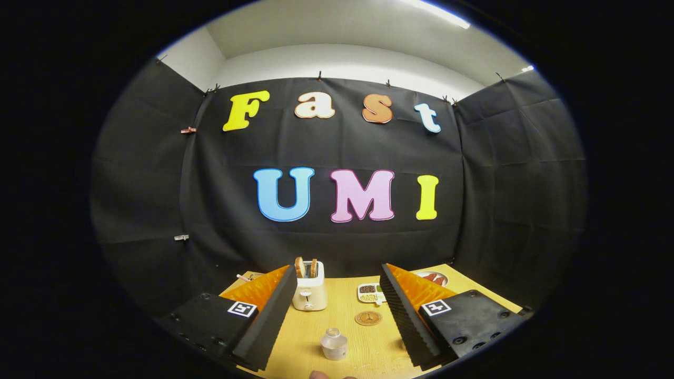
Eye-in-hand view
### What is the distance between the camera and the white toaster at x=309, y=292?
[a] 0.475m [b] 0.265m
a

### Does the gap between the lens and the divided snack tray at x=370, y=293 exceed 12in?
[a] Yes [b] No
a

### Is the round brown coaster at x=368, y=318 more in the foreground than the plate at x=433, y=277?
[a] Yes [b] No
a

